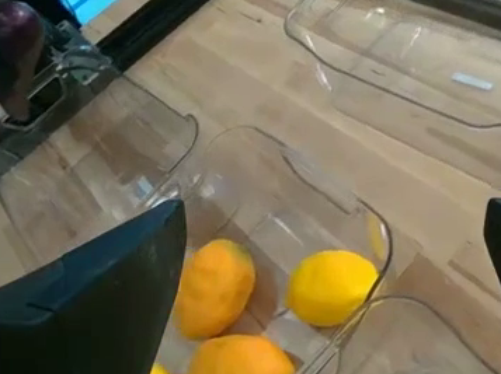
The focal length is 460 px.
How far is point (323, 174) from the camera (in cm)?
43.2
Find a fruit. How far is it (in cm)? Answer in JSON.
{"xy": [239, 363], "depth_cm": 29.8}
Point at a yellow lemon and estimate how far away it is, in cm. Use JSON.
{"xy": [336, 275], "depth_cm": 32.1}
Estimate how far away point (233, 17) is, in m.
0.631
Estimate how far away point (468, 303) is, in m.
0.328
